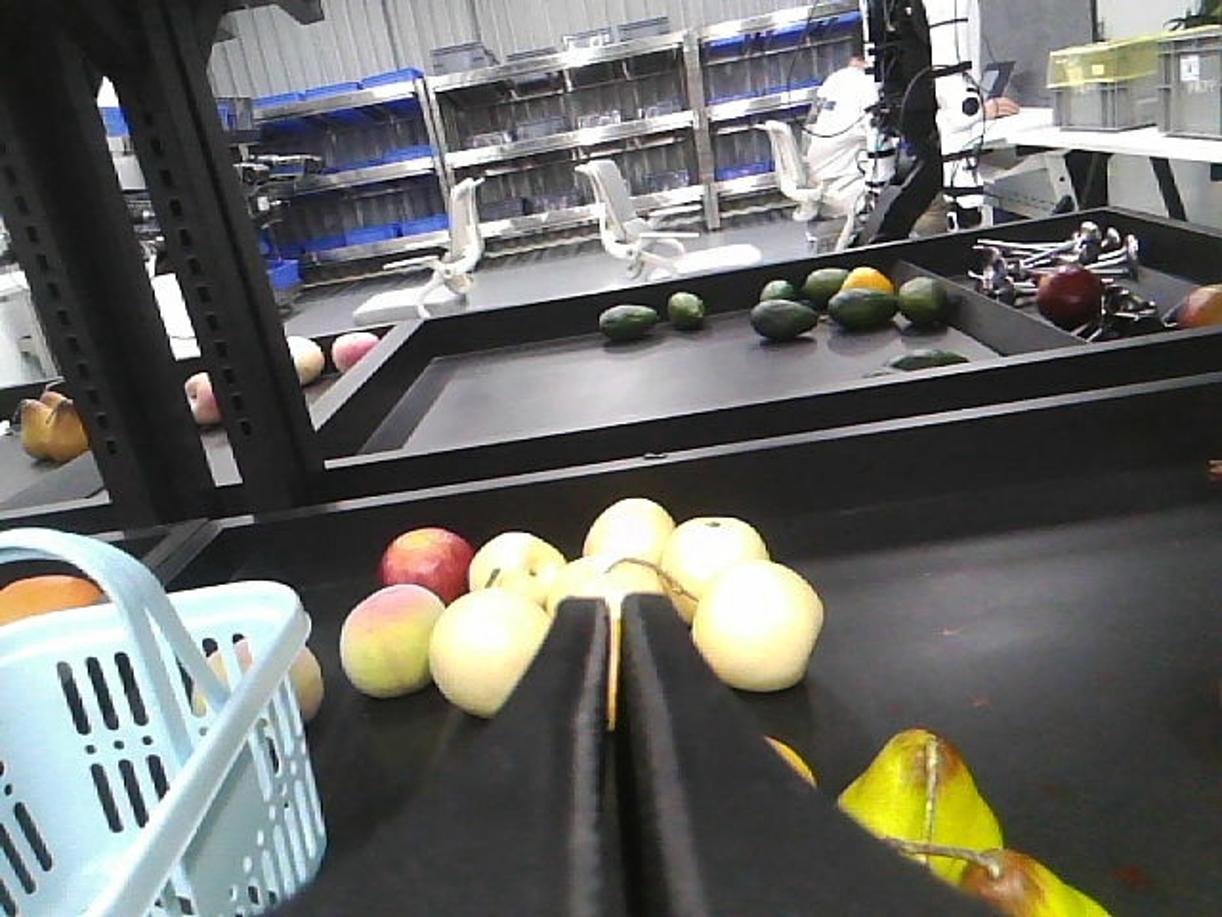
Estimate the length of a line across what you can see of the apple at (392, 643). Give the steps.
True size ≈ 7.8 cm
Edges: (392, 585), (392, 696)
Apparent size = 696 - 585 = 111 px
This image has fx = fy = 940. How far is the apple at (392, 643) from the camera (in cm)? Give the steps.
Distance = focal length · true size / apparent size = 940 · 7.8 / 111 = 66.1 cm
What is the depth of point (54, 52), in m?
0.812
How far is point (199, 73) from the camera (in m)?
0.811
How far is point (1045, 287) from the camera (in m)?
1.193
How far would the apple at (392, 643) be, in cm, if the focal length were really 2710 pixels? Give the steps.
Distance = focal length · true size / apparent size = 2710 · 7.8 / 111 = 190.4 cm
